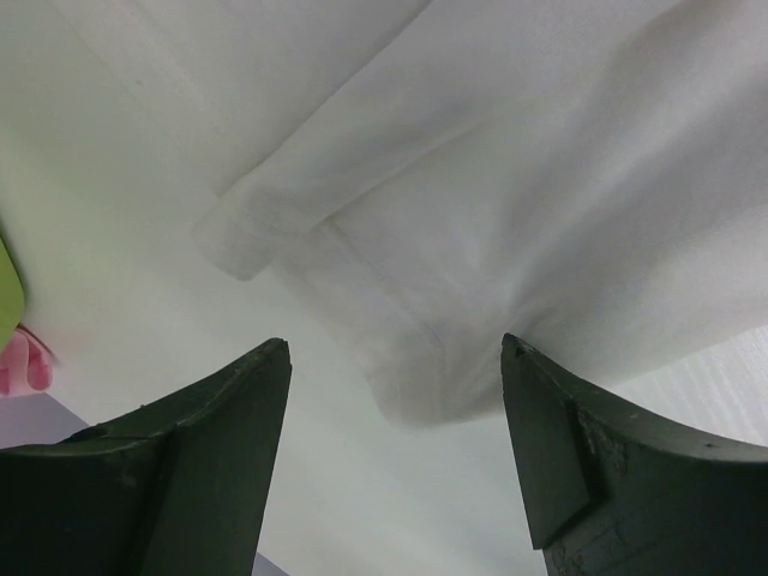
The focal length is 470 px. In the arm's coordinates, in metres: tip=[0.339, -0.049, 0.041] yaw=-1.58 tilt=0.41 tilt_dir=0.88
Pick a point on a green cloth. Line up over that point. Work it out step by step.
Green cloth: at (12, 294)
Going straight down, the gripper lands at: (415, 305)
Offset right in the picture: about -0.207 m
Offset up in the picture: about -0.032 m (as if seen from straight overhead; perspective puts the point's pixel above the landing spot)
Picture right, in the arm's axes = (cos(yaw), sin(yaw)) = (cos(-1.58), sin(-1.58)) = (-0.009, -1.000)
Picture up, in the arm's axes = (-sin(yaw), cos(yaw)) = (1.000, -0.009)
Move = offset right * picture right + offset up * picture up = -0.207 * (-0.009, -1.000) + (-0.032) * (1.000, -0.009) = (-0.030, 0.207) m
New position = tip + move = (0.339, -0.049) + (-0.030, 0.207) = (0.309, 0.158) m
Length of the move = sqrt((-0.030)^2 + 0.207^2) = 0.209 m
Already lined up (within 0.02 m)? 0.209 >= 0.02, so no
